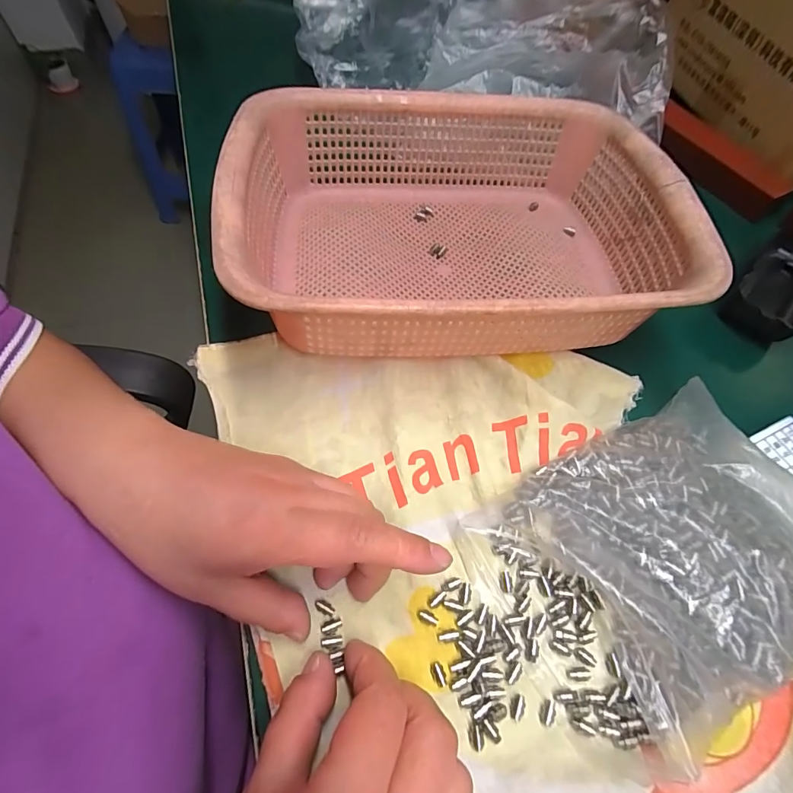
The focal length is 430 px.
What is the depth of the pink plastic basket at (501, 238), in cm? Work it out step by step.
Edge pixels: (210, 242), (724, 242)
Physical size ≈ 35.8 cm
Size in pixels = 724 - 210 = 514 px
Distance = focal length × physical size / size in pixels = 430 × 35.8 / 514 = 29.9 cm
